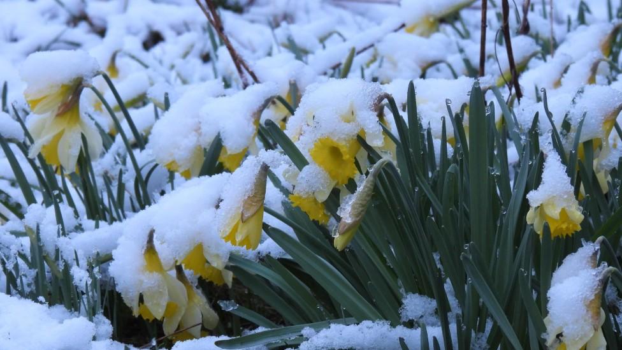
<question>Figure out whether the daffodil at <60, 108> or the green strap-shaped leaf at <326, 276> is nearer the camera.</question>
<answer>green strap-shaped leaf</answer>
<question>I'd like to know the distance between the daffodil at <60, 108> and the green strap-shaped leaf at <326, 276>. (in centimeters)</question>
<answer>26.9</answer>
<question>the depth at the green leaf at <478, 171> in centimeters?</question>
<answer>67.0</answer>
